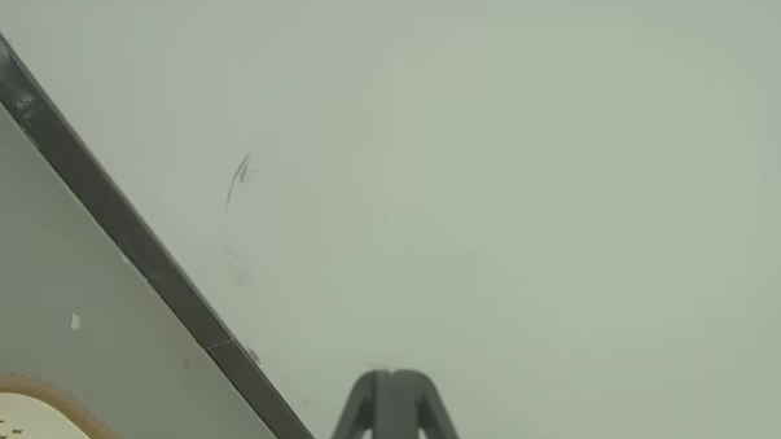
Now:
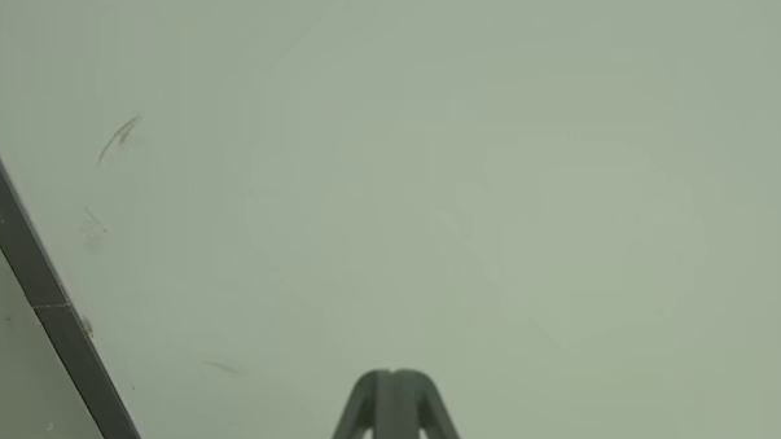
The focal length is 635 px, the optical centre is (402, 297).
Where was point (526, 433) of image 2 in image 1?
[699, 371]
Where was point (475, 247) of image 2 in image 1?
[597, 192]
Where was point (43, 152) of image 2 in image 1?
[179, 209]
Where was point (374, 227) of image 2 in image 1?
[489, 198]
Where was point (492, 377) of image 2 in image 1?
[648, 320]
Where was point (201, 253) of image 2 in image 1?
[334, 264]
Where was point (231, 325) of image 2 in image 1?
[377, 326]
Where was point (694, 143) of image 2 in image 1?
out of view
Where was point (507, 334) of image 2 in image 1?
[652, 273]
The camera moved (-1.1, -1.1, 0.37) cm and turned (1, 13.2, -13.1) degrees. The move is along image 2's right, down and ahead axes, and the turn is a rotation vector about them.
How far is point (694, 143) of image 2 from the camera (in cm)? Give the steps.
Match in image 1: out of view, so can't triangulate
Depth by eye ≈ 50.7 cm
